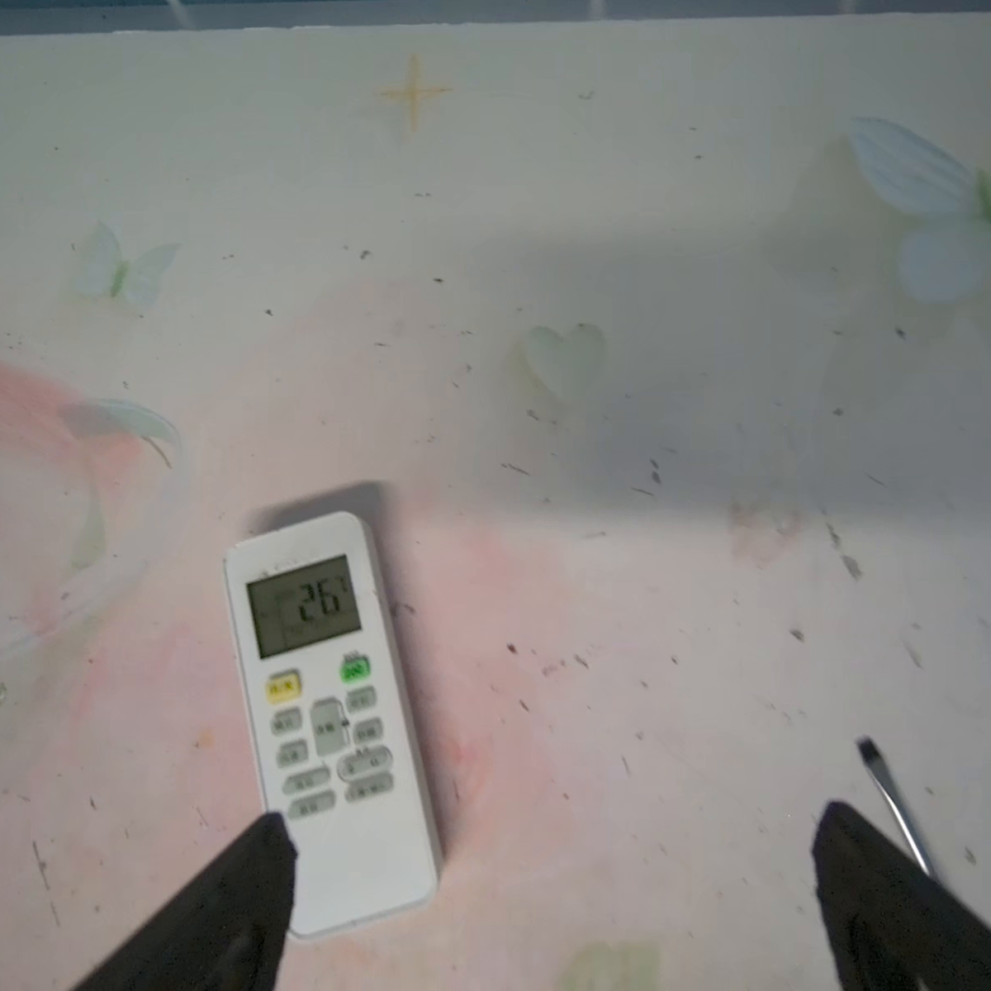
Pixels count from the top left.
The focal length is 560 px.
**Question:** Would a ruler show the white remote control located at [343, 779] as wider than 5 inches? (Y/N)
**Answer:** N

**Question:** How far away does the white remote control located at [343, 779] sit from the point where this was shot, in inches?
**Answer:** 7.8 inches

